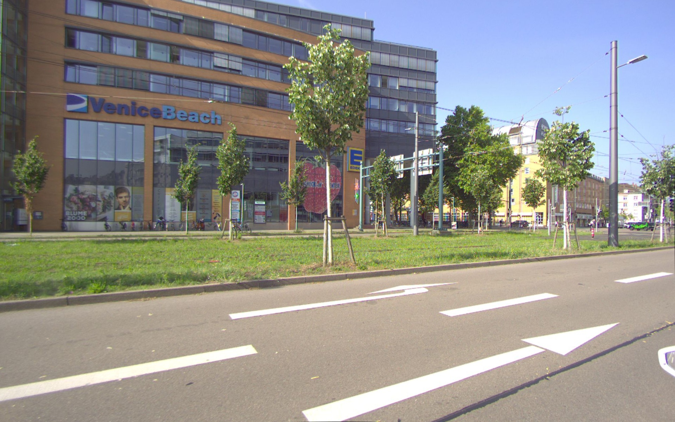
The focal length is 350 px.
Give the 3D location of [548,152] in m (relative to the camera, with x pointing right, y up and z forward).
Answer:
(9.14, 2.59, 15.18)

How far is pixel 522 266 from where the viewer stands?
974 cm

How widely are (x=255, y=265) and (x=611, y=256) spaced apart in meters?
12.6

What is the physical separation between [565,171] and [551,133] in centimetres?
169

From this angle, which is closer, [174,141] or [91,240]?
[91,240]

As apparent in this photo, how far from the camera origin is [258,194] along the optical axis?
47084 mm

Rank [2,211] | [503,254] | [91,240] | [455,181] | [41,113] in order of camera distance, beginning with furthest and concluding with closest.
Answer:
1. [455,181]
2. [41,113]
3. [2,211]
4. [91,240]
5. [503,254]

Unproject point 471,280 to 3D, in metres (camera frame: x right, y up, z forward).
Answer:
(2.87, -1.41, 7.55)

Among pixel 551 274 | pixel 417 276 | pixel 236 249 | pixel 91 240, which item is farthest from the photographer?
pixel 91 240

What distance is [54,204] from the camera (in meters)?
32.8

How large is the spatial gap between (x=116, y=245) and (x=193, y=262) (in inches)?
287

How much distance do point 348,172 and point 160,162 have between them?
2200cm

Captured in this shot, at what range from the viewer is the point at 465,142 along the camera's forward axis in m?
56.1

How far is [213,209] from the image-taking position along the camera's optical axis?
38.1 metres

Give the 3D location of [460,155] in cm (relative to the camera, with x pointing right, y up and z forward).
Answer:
(1915, 882, 5504)

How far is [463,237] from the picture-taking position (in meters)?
25.1

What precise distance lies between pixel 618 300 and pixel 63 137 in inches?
1670

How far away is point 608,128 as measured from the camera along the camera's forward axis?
16.8 m

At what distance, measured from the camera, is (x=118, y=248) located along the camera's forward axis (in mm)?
14341

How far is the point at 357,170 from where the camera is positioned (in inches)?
1831

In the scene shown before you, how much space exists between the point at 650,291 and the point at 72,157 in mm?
42175

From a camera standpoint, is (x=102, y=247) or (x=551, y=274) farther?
(x=102, y=247)

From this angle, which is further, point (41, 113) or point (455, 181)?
point (455, 181)
